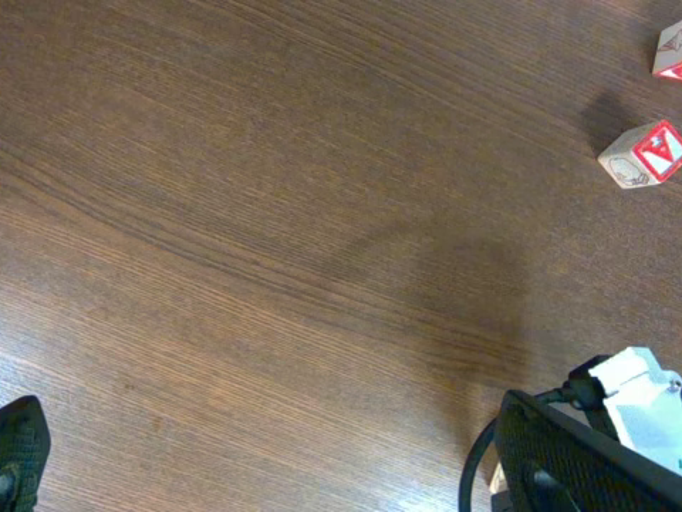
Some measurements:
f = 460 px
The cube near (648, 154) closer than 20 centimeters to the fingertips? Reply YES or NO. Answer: NO
